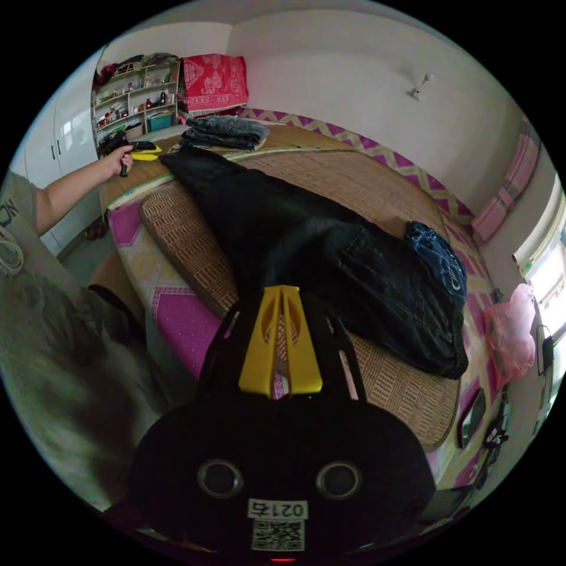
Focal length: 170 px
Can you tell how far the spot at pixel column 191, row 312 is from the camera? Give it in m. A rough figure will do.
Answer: 0.26 metres
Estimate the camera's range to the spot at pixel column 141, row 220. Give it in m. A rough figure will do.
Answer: 0.34 metres
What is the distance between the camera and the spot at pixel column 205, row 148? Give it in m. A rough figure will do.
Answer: 0.59 metres
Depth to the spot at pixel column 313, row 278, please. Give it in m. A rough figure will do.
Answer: 0.30 metres
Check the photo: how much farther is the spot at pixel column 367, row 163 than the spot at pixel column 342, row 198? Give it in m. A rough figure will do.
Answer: 0.59 metres
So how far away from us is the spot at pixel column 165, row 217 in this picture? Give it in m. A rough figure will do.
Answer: 0.35 metres
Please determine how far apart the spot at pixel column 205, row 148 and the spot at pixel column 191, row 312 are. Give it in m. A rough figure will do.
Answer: 0.83 metres
